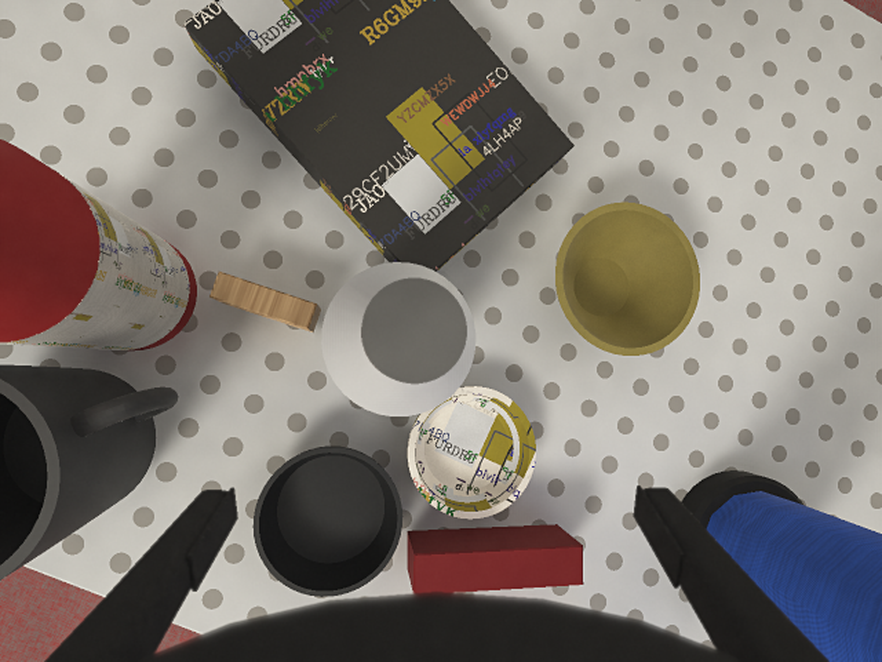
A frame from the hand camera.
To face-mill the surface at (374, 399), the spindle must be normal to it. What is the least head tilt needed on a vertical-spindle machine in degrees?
65°.

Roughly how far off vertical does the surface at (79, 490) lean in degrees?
1°.

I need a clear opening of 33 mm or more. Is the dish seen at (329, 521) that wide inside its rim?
Yes.

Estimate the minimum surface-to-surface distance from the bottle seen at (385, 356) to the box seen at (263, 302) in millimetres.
13 mm.

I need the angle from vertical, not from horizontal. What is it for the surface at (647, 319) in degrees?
32°.

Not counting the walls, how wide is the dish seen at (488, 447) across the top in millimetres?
67 mm.

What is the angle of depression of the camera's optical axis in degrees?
81°.

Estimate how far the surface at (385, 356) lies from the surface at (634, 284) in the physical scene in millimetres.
243 mm.

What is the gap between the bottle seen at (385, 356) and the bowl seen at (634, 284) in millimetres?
69 mm.

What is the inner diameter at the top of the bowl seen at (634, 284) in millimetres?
79 mm.

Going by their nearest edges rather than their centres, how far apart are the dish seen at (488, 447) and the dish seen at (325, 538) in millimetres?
10 mm.

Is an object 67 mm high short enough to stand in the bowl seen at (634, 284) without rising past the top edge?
No.

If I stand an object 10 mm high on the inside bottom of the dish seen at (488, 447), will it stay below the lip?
Yes.

